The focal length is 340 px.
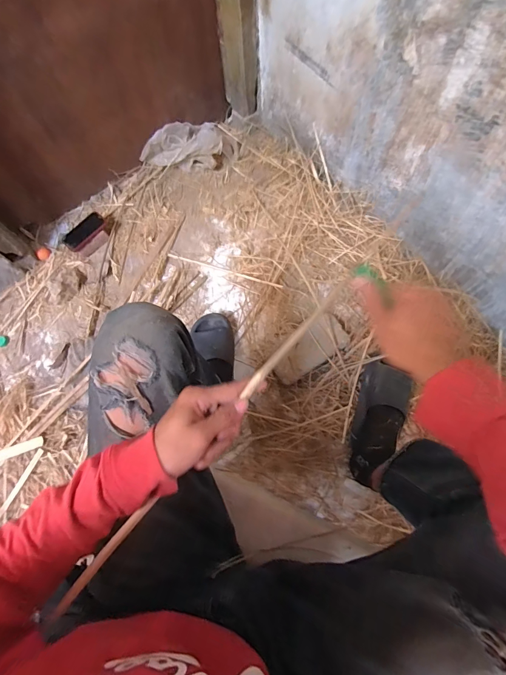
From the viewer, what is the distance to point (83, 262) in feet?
3.388

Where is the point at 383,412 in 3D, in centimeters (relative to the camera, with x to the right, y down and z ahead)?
(28.6, 16.5, 75.3)

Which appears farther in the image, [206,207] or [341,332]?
[206,207]

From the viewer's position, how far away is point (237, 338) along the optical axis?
3.137 feet

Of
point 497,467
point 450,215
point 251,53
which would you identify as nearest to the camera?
point 497,467

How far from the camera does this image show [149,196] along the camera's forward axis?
1099 mm

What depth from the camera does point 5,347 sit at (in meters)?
0.981

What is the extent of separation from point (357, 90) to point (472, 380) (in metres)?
0.768

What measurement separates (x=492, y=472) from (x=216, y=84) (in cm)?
126.8

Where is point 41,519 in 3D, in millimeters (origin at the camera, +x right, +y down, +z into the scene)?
(-216, 187, 351)

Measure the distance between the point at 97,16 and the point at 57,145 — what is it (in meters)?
0.320

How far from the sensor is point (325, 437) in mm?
836

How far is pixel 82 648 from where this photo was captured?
0.309 metres

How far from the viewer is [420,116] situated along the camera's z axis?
699 millimetres

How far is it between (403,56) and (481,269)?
0.477m

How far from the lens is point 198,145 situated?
105.5 cm

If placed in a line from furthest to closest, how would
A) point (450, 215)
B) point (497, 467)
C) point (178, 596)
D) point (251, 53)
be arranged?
point (251, 53), point (450, 215), point (178, 596), point (497, 467)

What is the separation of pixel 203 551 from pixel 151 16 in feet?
3.846

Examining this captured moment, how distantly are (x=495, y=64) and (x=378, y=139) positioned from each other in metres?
0.292

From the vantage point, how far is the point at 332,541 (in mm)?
567

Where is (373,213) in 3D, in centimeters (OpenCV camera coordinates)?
(34.5, -35.6, 98.3)

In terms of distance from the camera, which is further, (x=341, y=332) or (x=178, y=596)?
(x=341, y=332)

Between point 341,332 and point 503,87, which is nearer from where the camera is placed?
point 503,87
